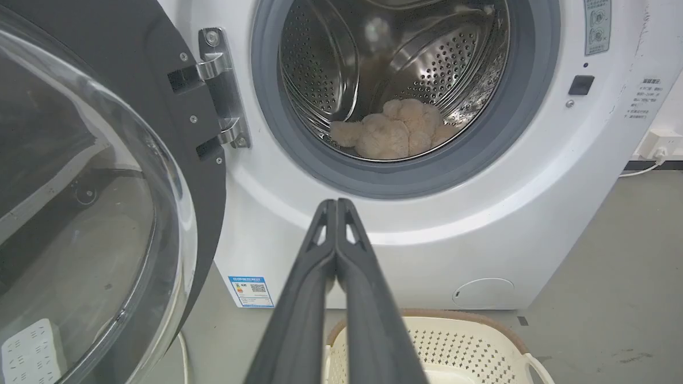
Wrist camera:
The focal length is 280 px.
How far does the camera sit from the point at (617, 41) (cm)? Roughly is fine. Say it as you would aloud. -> twenty-eight centimetres
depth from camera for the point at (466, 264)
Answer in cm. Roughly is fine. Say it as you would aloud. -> forty-eight centimetres
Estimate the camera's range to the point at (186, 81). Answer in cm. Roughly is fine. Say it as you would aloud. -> twenty-eight centimetres
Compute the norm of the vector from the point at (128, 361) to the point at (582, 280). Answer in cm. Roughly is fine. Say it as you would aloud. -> eighty-seven centimetres
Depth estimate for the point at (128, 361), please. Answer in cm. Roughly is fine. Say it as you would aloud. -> twenty-three centimetres
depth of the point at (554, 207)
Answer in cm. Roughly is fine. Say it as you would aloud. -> thirty-nine centimetres
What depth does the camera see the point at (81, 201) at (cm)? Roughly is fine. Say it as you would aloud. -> twenty-three centimetres
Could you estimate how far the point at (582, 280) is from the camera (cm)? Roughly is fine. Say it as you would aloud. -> sixty-five centimetres
